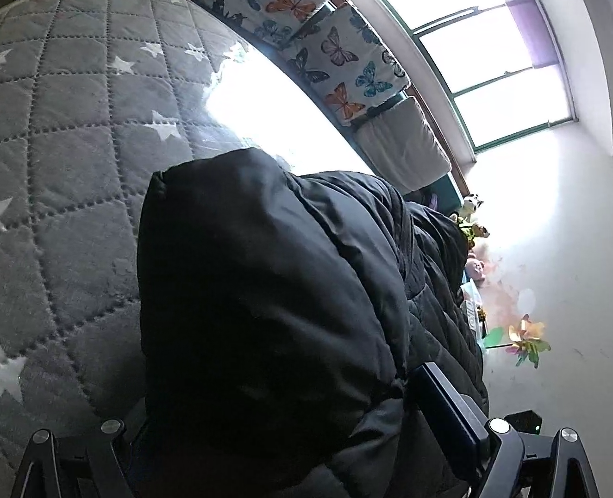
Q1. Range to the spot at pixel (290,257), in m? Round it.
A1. 0.08 m.

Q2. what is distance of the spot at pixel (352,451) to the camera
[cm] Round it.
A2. 7 cm.

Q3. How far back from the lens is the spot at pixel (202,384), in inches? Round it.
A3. 3 in.

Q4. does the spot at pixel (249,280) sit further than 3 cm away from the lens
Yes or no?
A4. Yes.

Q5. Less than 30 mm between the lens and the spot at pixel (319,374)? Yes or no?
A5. No.

